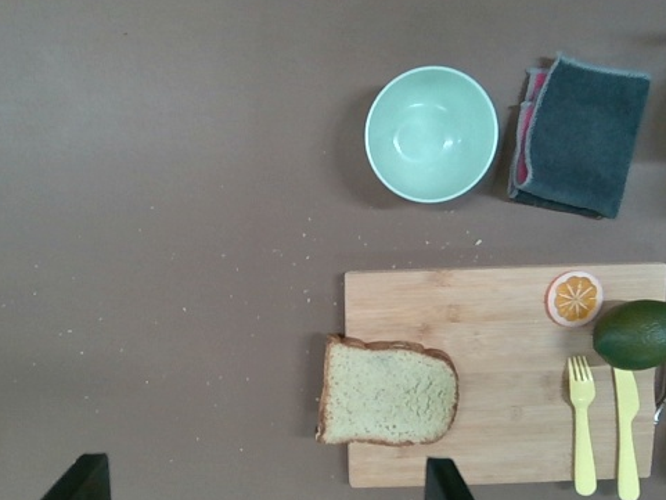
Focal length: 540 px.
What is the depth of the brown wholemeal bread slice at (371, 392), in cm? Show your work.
Actual span ~ 13.8 cm
Edge pixels: (323, 388), (457, 400)
Span in pixels = sqrt((457 - 323)**2 + (400 - 388)**2) = 135 px
Distance = focal length * actual span / span in pixels = 540 * 13.8 / 135 = 55.2 cm
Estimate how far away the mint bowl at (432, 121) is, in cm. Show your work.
Actual span ~ 12.1 cm
Edge pixels: (432, 67), (432, 202)
Span in pixels = 202 - 67 = 135 px
Distance = focal length * actual span / span in pixels = 540 * 12.1 / 135 = 48.4 cm
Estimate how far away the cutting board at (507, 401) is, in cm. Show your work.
Actual span ~ 23.8 cm
Edge pixels: (504, 268), (510, 483)
Span in pixels = sqrt((510 - 504)**2 + (483 - 268)**2) = 215 px
Distance = focal length * actual span / span in pixels = 540 * 23.8 / 215 = 59.8 cm
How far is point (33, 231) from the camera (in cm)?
55.7
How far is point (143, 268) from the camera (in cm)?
56.2
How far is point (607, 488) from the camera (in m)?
0.596
